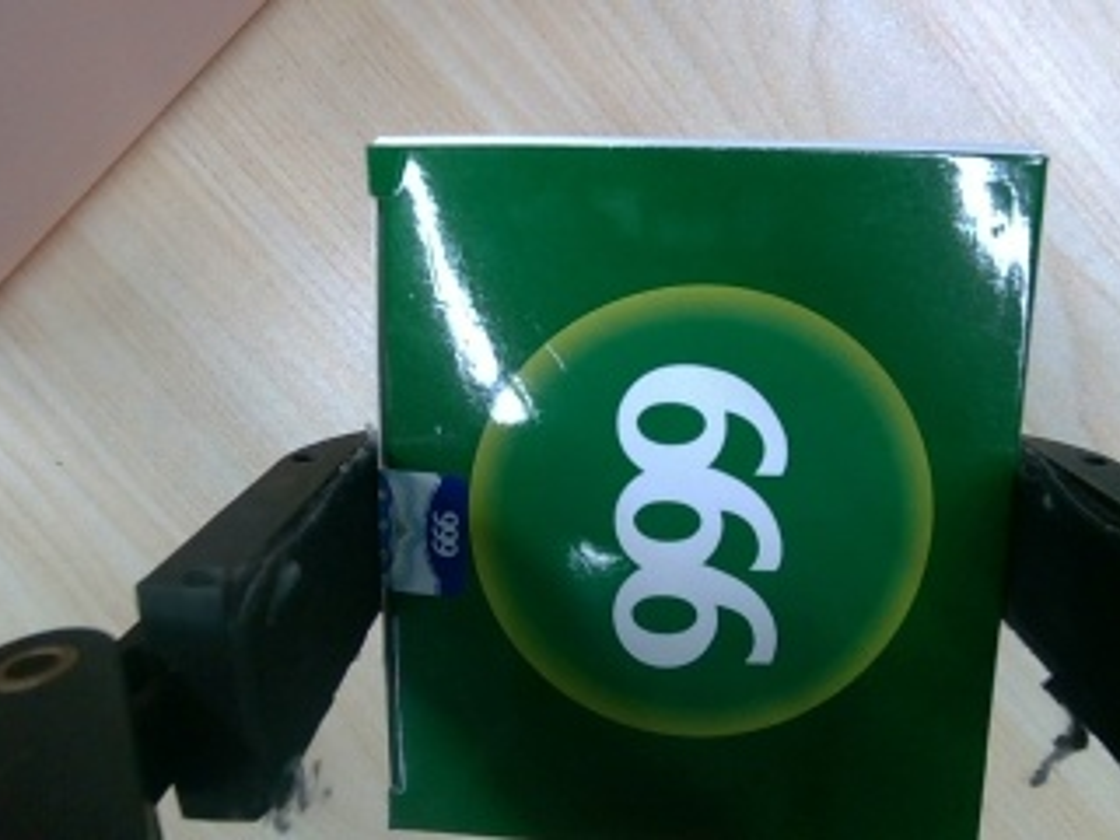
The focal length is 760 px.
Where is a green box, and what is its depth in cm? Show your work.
Position in the image: (705, 327)
Edge pixels: (470, 488), (1009, 488)
Size in pixels = 1009 - 470 = 539 px
Physical size ≈ 5.7 cm
Depth = focal length · physical size / size in pixels = 760 · 5.7 / 539 = 8.0 cm
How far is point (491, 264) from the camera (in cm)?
7.7
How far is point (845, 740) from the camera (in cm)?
8.4
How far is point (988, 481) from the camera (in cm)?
8.0
